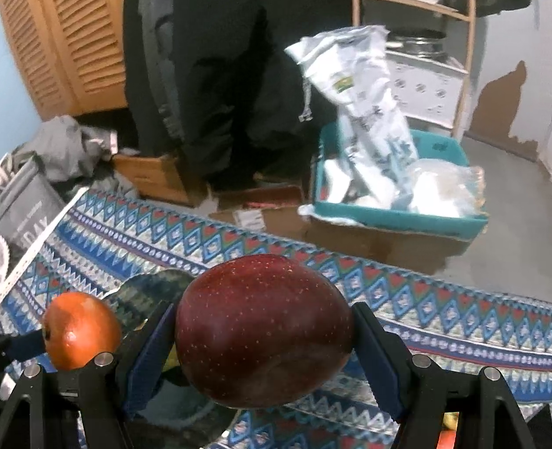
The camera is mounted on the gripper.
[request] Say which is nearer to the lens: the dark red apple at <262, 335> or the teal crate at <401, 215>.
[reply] dark red apple
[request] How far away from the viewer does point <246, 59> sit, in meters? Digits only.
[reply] 0.44
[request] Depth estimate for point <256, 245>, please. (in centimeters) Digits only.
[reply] 38
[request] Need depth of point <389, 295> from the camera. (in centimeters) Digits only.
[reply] 31
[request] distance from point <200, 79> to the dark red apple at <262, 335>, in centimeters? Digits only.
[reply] 48
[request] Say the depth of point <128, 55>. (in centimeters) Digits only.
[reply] 47
